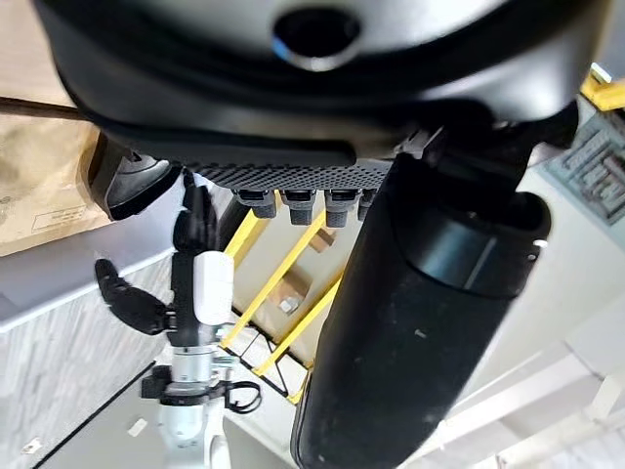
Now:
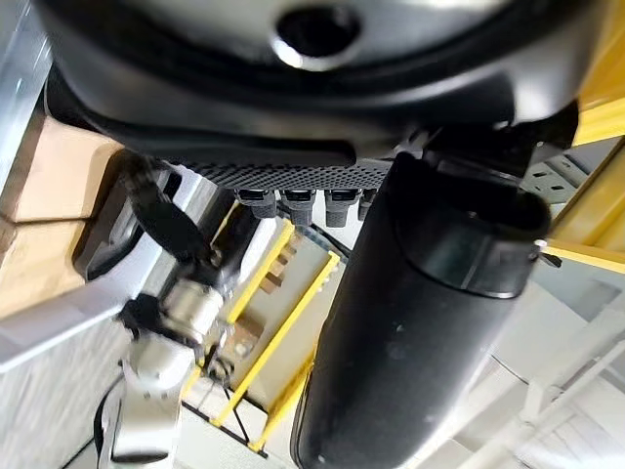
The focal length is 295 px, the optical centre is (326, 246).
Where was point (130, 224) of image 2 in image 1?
hidden
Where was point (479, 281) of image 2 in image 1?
on the gripper
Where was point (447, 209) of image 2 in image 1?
on the gripper
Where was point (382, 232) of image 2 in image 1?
on the gripper
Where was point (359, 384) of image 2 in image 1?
on the gripper
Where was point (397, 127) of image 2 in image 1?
on the gripper
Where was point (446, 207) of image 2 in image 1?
on the gripper
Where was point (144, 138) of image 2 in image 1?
on the gripper
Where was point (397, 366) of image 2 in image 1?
on the gripper
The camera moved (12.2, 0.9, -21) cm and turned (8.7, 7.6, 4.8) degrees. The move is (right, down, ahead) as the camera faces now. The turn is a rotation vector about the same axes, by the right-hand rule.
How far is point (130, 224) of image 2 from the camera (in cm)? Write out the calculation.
Match in image 1: hidden, so can't triangulate
Depth by eye ≈ 58.0 cm
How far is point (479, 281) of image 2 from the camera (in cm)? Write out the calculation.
Match in image 1: it moves with the camera, so can't triangulate
Depth by eye ≈ 6.7 cm
